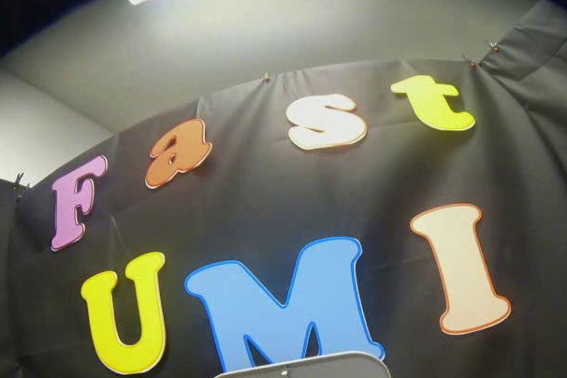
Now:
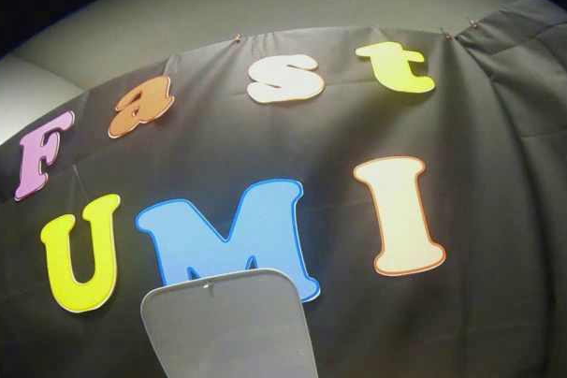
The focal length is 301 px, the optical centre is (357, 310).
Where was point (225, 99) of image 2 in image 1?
[267, 146]
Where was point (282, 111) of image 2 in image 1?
[328, 159]
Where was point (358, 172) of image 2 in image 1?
[415, 225]
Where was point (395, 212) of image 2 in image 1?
[457, 267]
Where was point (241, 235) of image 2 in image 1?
[300, 300]
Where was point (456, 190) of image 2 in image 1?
[512, 235]
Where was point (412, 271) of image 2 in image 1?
[478, 328]
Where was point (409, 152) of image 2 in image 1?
[463, 198]
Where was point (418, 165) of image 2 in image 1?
[475, 212]
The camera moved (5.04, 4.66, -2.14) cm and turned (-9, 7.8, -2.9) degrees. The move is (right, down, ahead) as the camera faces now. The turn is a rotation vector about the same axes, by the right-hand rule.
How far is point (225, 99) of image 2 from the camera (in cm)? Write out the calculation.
Match in image 1: (267, 146)
Lens distortion: too large to triangulate
Depth ~ 48.2 cm
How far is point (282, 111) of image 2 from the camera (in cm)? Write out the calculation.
Match in image 1: (328, 159)
Lens distortion: too large to triangulate
Depth ~ 51.8 cm
